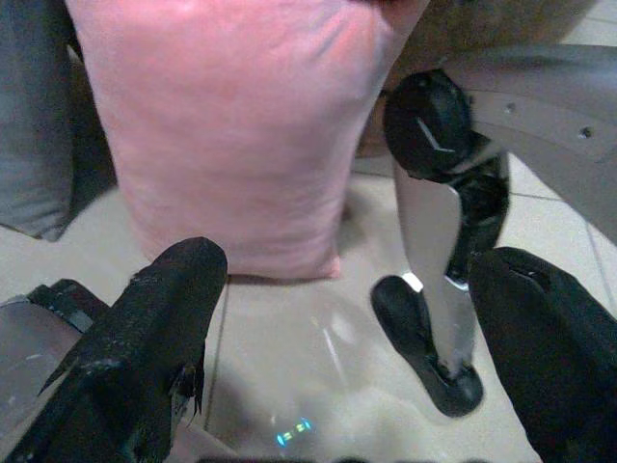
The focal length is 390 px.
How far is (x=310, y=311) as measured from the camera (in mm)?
597

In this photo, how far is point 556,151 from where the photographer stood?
0.231 m

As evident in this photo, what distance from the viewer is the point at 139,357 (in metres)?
0.060

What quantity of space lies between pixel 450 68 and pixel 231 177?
0.200 m

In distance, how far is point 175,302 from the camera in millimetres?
71

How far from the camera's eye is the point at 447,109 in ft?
0.951

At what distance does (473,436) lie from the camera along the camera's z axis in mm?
555

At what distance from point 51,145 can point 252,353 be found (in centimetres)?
36.7

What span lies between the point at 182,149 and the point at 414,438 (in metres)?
0.483

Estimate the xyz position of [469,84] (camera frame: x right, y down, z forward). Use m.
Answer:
(0.111, -0.106, 0.282)

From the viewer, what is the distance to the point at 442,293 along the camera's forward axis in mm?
437

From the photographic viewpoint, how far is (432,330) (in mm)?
525

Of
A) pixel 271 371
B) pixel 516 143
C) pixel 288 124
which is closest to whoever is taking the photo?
pixel 516 143

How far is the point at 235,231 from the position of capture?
17.10 inches

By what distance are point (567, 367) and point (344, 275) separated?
1.845 ft

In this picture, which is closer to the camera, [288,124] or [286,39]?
[286,39]

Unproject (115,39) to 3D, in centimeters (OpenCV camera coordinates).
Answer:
(-14.3, -13.8, 28.2)

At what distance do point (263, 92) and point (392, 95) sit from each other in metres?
0.114

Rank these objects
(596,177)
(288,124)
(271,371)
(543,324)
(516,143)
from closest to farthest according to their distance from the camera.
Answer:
(543,324) < (596,177) < (516,143) < (288,124) < (271,371)

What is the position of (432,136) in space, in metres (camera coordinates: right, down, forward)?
(0.092, -0.073, 0.305)

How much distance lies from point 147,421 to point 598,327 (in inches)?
3.04

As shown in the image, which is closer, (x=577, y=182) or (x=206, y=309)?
(x=206, y=309)
